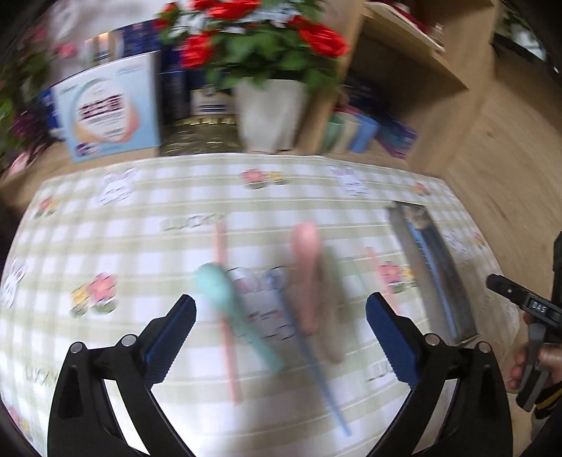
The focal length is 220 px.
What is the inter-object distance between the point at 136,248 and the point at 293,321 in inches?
8.75

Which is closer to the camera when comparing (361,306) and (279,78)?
(361,306)

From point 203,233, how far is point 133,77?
1.235ft

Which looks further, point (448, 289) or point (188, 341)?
point (448, 289)

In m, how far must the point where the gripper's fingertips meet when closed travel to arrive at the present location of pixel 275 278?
0.134

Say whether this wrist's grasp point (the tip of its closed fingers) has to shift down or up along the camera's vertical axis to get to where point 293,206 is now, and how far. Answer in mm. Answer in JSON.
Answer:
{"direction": "up", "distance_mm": 79}

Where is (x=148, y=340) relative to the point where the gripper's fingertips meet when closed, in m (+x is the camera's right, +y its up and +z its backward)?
(-0.051, -0.007, 0.065)

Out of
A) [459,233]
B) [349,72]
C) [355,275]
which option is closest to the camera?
[355,275]

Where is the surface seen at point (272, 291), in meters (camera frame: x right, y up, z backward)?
(-0.008, -0.069, -0.251)

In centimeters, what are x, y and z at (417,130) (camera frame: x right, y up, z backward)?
(46.8, 35.0, -56.1)

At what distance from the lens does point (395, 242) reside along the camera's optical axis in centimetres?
34.6

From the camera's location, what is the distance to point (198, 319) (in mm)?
213

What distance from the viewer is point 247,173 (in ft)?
1.241

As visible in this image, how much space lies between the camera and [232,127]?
536mm

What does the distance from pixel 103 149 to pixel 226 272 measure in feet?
1.549

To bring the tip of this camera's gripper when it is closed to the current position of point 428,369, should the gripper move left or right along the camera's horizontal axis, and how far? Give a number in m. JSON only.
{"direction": "right", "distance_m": 0.049}

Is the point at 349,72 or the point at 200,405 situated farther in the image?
the point at 349,72

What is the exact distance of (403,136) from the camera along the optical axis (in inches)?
22.52

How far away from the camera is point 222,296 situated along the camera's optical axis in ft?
0.720

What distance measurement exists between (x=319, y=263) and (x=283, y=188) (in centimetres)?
15.8

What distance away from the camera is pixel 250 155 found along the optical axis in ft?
1.368

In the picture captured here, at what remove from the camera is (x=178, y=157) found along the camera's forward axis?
377 millimetres

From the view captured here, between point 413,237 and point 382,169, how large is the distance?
0.270 m

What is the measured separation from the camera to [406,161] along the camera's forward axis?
2.111 ft

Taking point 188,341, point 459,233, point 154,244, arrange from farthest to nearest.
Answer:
point 459,233 → point 154,244 → point 188,341

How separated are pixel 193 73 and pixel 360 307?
672 mm

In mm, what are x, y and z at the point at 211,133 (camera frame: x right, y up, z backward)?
(-179, 263, -502)
